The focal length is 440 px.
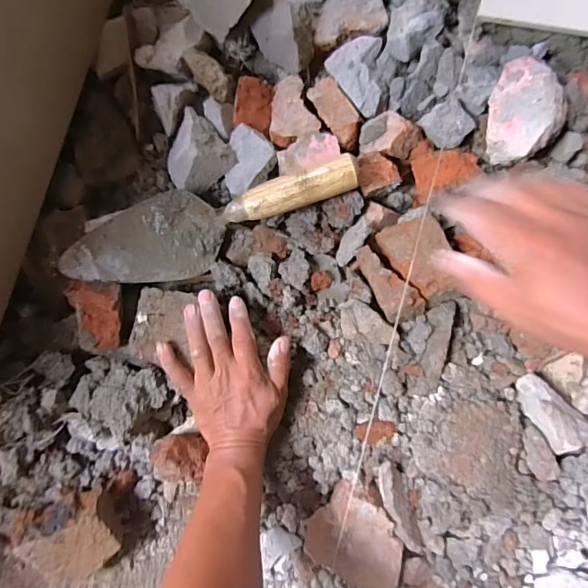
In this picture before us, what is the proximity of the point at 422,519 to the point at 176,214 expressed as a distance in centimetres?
39.0

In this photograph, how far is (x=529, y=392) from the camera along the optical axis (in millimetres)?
416

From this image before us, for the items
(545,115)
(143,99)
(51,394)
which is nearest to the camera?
(545,115)

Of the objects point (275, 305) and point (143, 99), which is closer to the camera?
point (275, 305)

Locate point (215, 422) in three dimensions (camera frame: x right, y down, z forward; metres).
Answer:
(-0.074, 0.123, 0.422)

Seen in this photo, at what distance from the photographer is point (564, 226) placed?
0.823 ft

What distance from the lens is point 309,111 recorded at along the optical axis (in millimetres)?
467

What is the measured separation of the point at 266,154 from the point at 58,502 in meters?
0.41

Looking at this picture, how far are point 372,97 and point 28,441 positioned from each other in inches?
19.16

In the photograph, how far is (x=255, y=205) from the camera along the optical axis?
0.42 m

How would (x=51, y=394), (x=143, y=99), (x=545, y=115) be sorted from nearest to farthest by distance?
1. (x=545, y=115)
2. (x=51, y=394)
3. (x=143, y=99)

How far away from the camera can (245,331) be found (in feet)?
1.38

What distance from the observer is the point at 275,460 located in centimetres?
46.1

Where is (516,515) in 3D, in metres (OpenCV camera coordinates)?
(0.206, 0.205, 0.407)

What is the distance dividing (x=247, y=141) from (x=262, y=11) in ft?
0.42

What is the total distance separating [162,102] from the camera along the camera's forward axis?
46.8 centimetres

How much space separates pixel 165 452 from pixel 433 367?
26.8 centimetres

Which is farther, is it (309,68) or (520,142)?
(309,68)

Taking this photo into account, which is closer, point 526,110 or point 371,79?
point 526,110

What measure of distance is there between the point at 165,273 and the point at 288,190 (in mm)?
158

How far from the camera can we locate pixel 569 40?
404 mm

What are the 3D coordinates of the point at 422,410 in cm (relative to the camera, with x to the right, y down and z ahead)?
(12.4, 11.2, 42.4)

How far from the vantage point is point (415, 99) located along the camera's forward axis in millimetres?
469
